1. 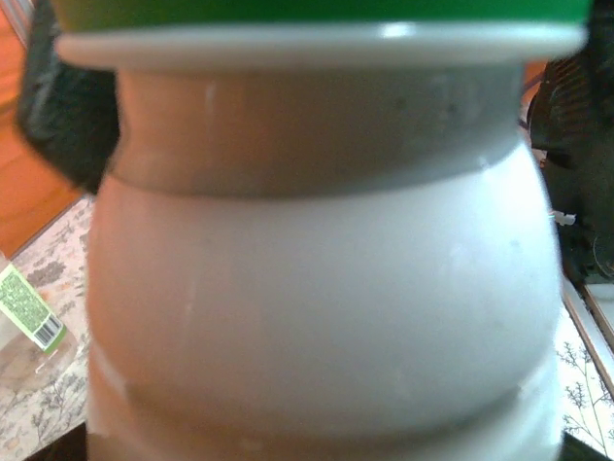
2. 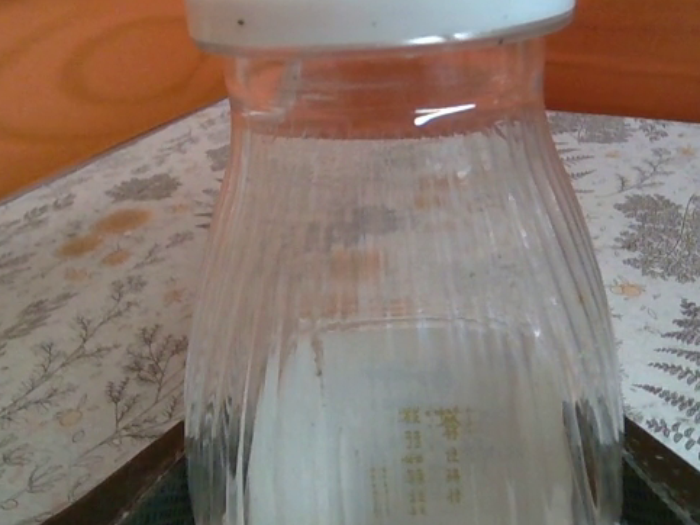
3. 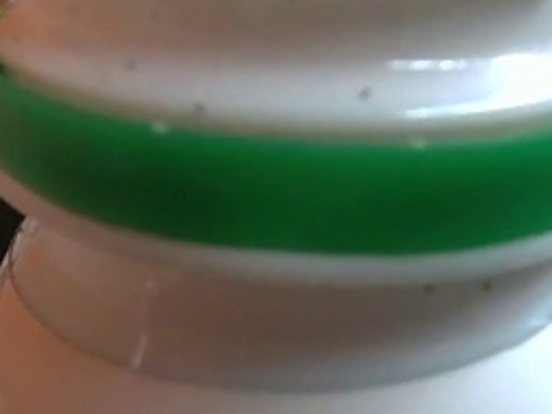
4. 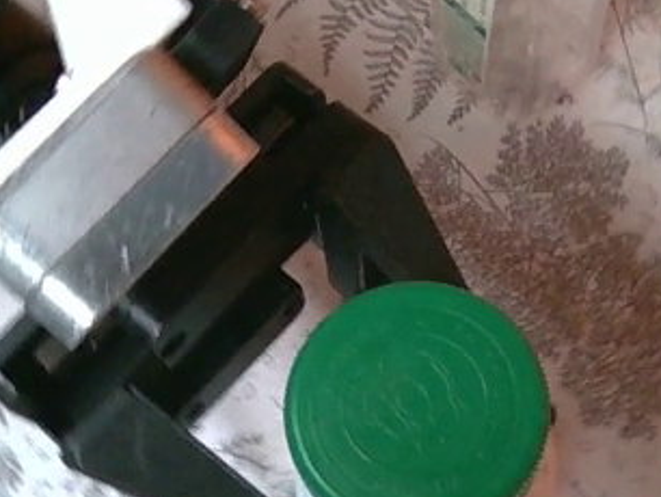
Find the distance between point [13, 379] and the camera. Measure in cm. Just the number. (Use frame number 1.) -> 37.2
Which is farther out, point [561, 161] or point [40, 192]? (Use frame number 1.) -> point [40, 192]
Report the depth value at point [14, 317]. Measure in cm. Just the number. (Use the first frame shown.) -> 32.0
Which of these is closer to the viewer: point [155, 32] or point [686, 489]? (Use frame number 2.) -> point [686, 489]
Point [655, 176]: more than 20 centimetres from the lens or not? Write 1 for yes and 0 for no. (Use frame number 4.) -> 1
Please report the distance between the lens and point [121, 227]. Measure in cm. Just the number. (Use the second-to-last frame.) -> 5.5
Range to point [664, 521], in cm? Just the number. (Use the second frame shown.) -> 6.1
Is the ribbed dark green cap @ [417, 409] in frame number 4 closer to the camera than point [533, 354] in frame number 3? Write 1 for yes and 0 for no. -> 0
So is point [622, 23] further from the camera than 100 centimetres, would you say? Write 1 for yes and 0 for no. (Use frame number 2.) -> 0
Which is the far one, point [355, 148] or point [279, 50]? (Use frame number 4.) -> point [279, 50]
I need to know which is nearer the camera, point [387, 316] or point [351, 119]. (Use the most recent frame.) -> point [387, 316]
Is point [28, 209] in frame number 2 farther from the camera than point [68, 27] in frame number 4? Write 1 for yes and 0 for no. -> 1
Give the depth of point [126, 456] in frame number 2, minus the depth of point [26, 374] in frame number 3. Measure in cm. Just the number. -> 18.7
